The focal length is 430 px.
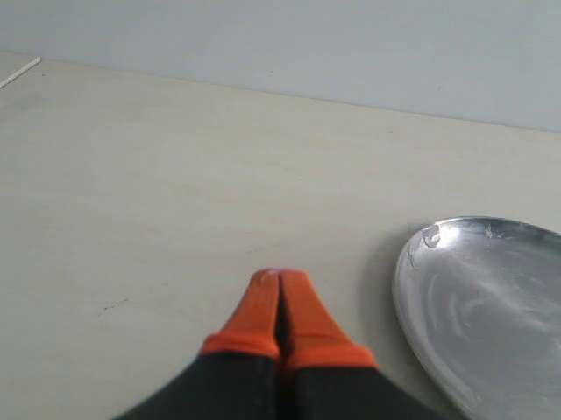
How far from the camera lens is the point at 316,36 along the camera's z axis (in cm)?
60.9

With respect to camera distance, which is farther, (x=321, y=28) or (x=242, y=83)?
(x=242, y=83)

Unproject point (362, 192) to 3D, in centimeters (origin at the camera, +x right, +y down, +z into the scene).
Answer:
(9.1, 0.2, 46.8)

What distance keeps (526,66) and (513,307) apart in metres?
0.411

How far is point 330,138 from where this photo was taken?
0.563m

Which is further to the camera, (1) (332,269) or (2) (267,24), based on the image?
(2) (267,24)

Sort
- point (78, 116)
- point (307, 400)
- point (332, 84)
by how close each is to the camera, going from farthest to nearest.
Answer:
1. point (332, 84)
2. point (78, 116)
3. point (307, 400)

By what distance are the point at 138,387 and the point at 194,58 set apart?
0.490 metres

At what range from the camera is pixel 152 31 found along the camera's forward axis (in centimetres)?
61.7

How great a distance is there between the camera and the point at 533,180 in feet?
1.752

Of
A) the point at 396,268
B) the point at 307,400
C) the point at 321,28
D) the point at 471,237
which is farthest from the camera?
the point at 321,28

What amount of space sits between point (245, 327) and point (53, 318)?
26.3cm

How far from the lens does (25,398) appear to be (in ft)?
0.821

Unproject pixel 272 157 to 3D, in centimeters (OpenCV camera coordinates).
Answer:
(-0.8, -3.9, 50.5)

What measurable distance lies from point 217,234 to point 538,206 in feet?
1.179

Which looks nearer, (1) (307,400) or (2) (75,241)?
(1) (307,400)

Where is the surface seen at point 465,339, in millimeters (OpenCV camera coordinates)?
(138, 110, 321)

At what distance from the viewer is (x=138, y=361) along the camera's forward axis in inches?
10.90

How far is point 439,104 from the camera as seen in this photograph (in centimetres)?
65.8

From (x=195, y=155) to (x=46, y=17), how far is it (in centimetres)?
33.6

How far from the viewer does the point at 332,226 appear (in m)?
0.413

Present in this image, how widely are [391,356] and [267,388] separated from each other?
10.37 inches

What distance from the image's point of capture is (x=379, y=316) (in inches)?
12.99
